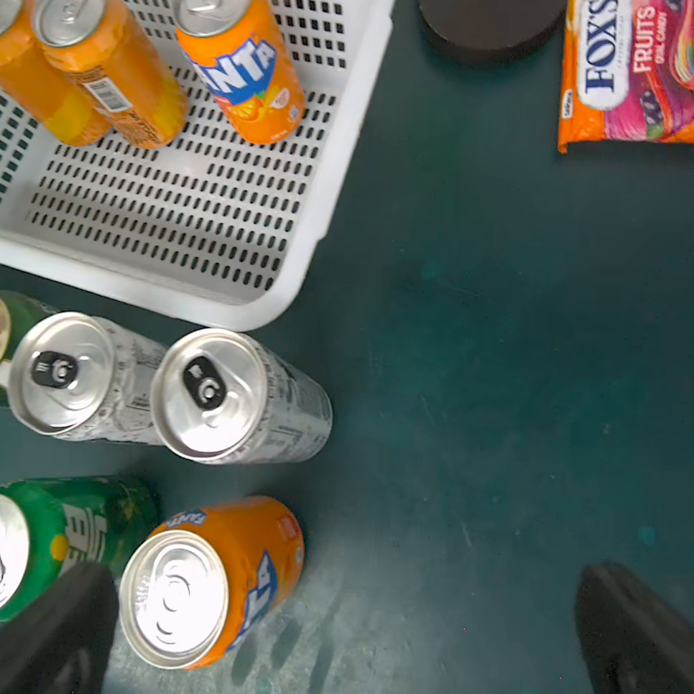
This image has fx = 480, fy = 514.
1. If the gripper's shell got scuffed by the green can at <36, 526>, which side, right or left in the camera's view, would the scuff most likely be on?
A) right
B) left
B
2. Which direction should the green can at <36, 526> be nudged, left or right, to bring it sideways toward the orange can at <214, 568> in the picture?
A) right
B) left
A
